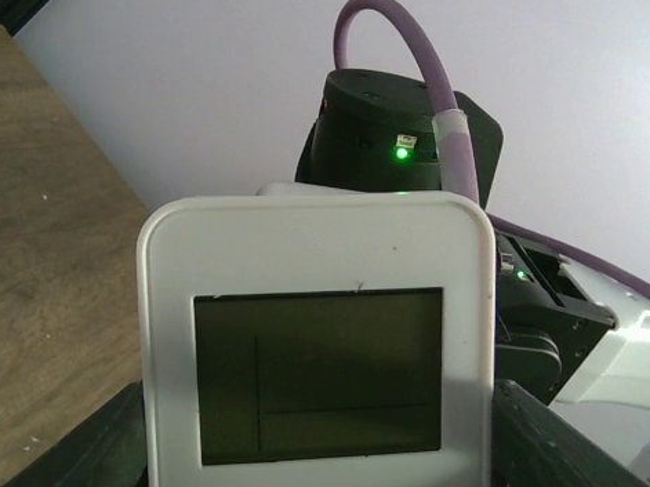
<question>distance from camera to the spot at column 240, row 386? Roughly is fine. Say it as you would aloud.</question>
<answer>Eight centimetres</answer>
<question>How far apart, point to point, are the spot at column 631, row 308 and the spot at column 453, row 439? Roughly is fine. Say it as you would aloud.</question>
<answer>Twenty-two centimetres</answer>
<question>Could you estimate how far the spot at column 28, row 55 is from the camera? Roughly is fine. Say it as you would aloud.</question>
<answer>Seventy centimetres</answer>
